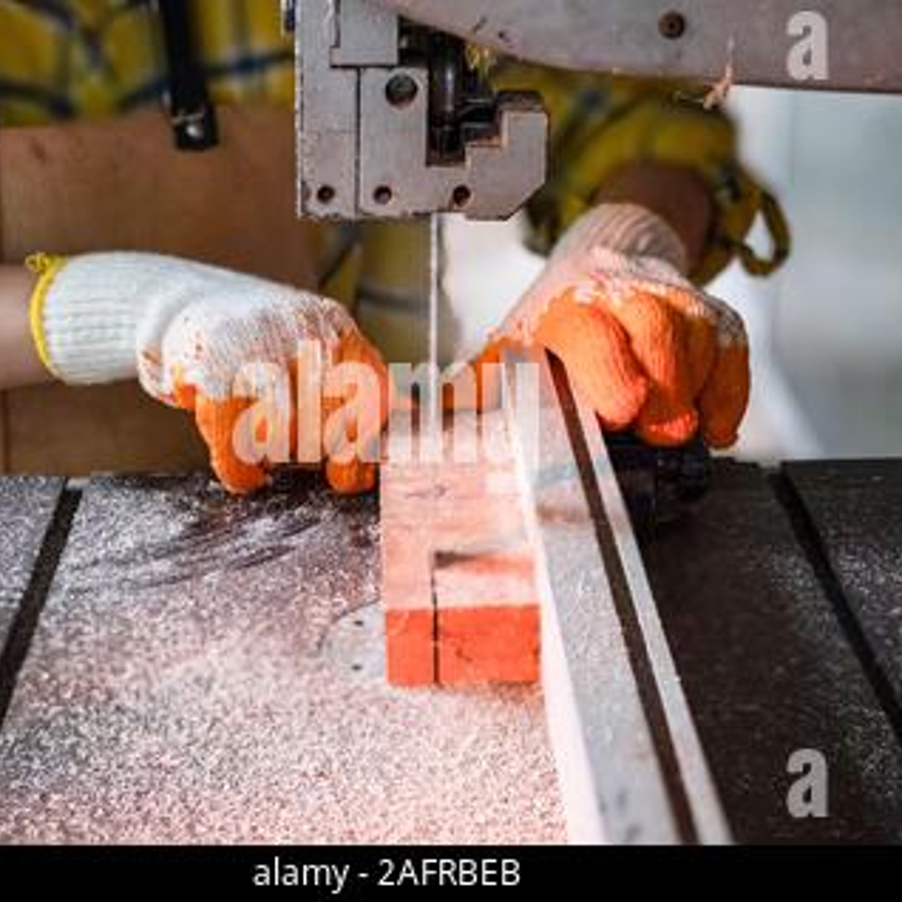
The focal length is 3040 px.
From this photo, how wide is the orange and white work glove at (222, 358) (m)?
Answer:
roughly 0.10 m
What's the range from the camera to the orange and white work glove at (222, 358) (m)?
Answer:
roughly 1.49 m
How wide should I open the fingers to get around the wooden board being cut at (458, 563) (m)?
Answer:
roughly 0.07 m
depth of the brown apron at (66, 219)
(in m)
Answer:
roughly 1.71 m
